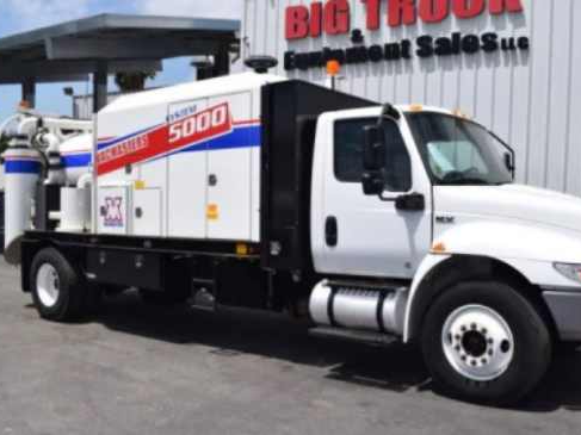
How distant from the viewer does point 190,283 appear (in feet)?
27.6

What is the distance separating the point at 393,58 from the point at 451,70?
124 centimetres

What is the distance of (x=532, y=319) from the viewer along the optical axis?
5467mm

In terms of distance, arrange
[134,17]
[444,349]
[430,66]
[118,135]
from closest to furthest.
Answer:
[444,349] < [118,135] < [430,66] < [134,17]

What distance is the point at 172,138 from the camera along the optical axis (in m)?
8.11

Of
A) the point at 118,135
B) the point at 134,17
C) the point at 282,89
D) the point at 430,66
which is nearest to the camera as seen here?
the point at 282,89

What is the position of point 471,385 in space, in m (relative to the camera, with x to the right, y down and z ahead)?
(1.47, 1.37, 5.74)

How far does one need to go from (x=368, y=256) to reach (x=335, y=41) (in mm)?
8512

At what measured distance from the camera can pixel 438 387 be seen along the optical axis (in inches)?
246

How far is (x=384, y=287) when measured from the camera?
21.2 feet

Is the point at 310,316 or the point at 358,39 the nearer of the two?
the point at 310,316

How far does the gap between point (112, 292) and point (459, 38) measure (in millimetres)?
7258

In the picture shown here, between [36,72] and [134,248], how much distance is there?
20144mm

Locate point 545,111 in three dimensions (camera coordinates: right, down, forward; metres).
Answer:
(4.20, -1.75, 11.59)

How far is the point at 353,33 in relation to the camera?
1375 centimetres

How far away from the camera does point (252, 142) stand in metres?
7.25

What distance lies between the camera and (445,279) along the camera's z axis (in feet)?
19.8

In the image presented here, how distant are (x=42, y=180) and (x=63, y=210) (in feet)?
3.40

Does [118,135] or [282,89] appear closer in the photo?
[282,89]

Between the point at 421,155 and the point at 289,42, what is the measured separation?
361 inches

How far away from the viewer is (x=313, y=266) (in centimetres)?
701

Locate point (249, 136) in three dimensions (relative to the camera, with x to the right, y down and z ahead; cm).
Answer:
(-41, -83, 729)

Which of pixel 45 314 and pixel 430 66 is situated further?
pixel 430 66
